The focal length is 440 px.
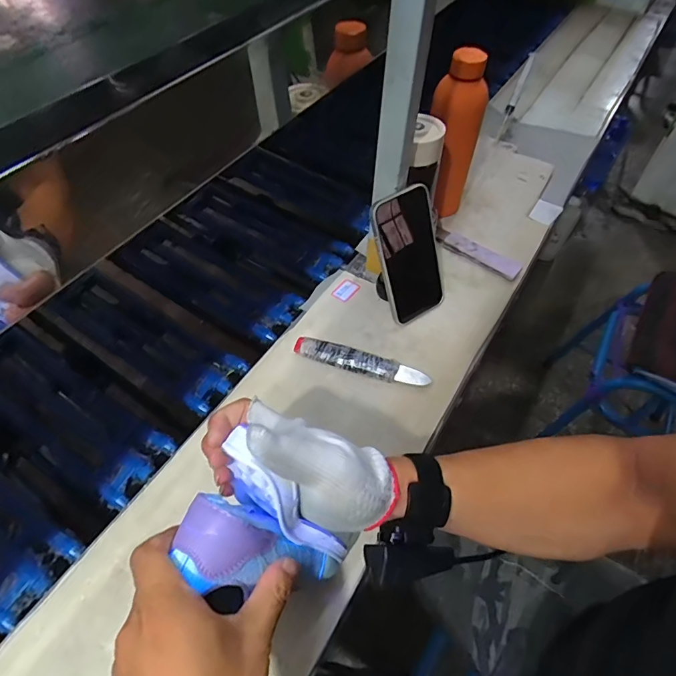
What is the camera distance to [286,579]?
0.971 ft

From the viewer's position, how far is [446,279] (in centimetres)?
61.5

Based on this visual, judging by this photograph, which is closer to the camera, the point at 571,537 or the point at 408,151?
the point at 571,537

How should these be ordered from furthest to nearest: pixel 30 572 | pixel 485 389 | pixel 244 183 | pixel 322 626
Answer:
pixel 485 389 → pixel 244 183 → pixel 30 572 → pixel 322 626

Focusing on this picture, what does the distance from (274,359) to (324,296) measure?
0.12 metres

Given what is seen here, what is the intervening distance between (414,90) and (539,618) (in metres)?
0.56

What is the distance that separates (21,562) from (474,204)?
2.461ft

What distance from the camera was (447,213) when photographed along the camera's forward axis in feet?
2.23

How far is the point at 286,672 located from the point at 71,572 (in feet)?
0.72

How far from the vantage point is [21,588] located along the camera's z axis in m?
0.45

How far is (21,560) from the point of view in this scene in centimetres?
46.3

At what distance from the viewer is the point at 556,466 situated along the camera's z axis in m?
0.35

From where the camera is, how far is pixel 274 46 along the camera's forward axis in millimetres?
452

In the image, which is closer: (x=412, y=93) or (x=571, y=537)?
(x=571, y=537)

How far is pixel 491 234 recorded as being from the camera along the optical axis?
2.206 feet

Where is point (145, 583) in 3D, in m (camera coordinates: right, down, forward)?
(-0.113, 0.144, 0.258)

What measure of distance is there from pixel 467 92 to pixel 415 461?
0.46m

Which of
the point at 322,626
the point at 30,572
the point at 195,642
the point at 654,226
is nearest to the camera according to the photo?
the point at 195,642

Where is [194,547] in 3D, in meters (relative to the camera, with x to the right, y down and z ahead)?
(-0.090, 0.131, 0.275)

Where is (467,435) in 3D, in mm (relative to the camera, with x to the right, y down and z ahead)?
(372, 280, 1255)

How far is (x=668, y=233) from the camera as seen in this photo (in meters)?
1.68

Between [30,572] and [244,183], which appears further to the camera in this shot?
[244,183]

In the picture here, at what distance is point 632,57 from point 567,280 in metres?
0.72
